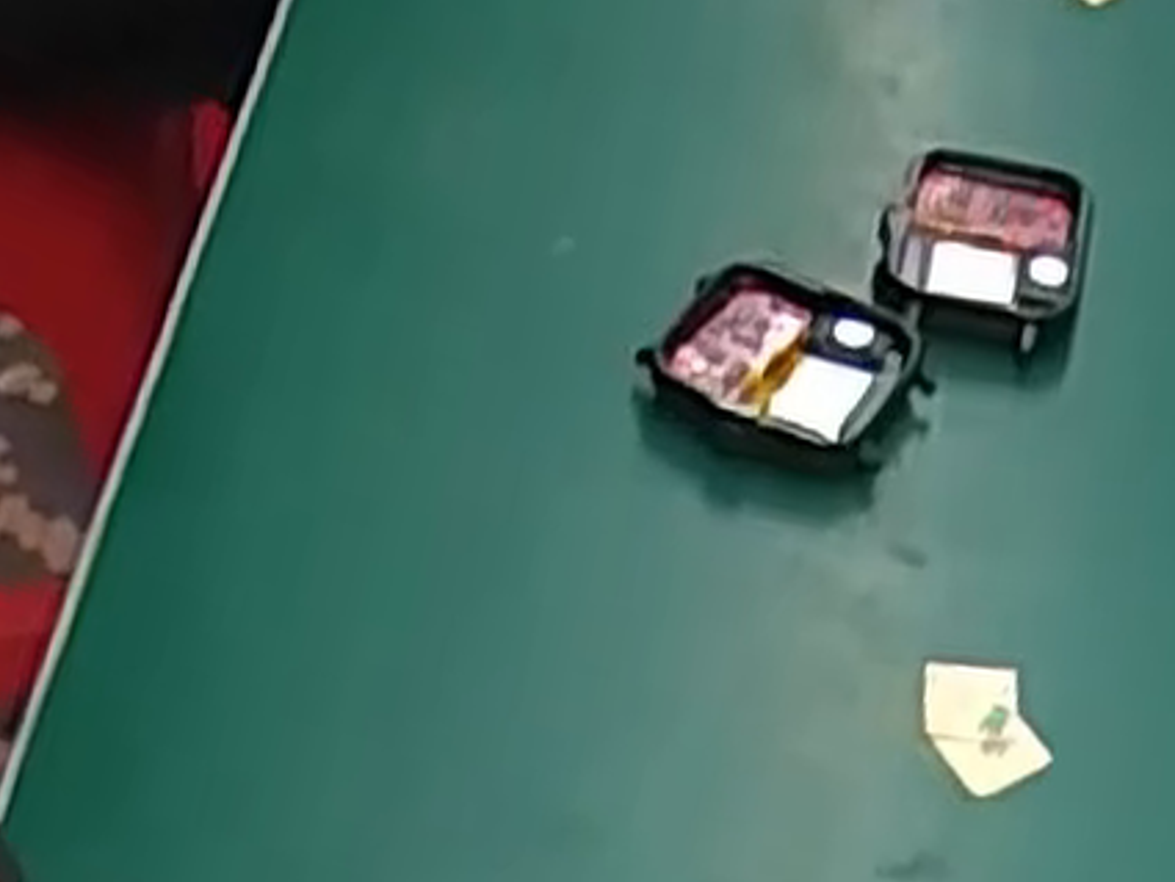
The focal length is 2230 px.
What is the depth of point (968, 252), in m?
0.42
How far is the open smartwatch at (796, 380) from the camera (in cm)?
40.6
